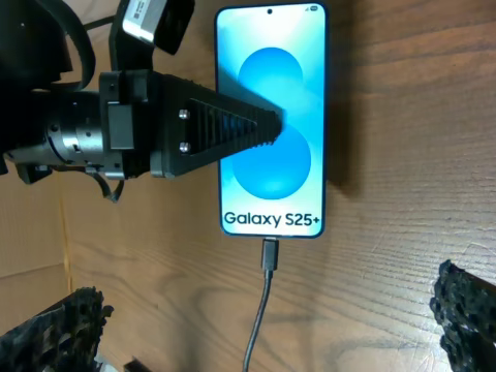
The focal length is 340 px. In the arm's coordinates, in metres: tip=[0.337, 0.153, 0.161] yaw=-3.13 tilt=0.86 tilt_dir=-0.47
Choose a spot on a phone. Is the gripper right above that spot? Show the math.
Phone: at (272, 36)
Going straight down, the gripper lands at: (447, 227)
Error right in the picture ≈ -0.086 m
Error up in the picture ≈ 0.121 m
Picture right, in the arm's axes = (cos(yaw), sin(yaw)) = (cos(-3.13), sin(-3.13)) = (-1.000, -0.012)
Picture up, in the arm's axes = (-sin(yaw), cos(yaw)) = (0.012, -1.000)
Move = error right × picture right + error up × picture up = -0.086 × (-1.000, -0.012) + 0.121 × (0.012, -1.000) = (0.087, -0.120) m
Target = tip + move = (0.337, 0.153) + (0.087, -0.120) = (0.424, 0.033) m
Distance to move = √(0.087² + (-0.120)²) = 0.148 m
Lined up (within 0.02 m)? 0.148 ≥ 0.02, so no
